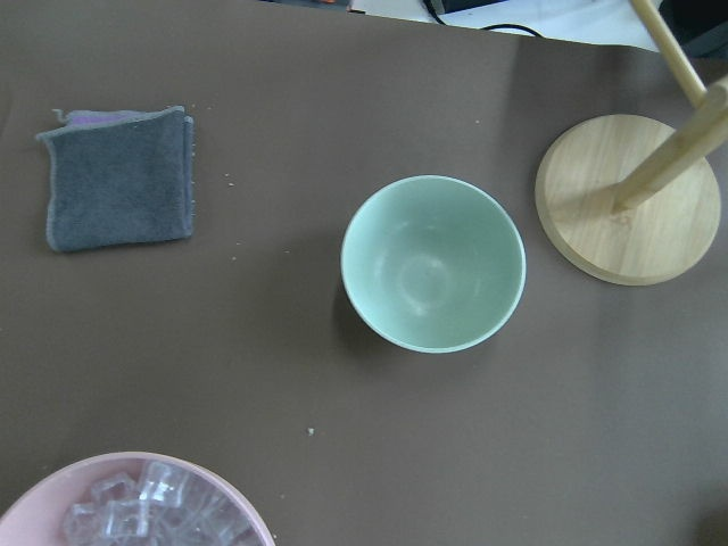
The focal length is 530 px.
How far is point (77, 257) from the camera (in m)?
0.460
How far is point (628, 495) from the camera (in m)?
0.397
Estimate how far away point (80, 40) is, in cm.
51.2
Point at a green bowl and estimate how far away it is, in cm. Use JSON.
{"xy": [433, 256], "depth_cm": 43.4}
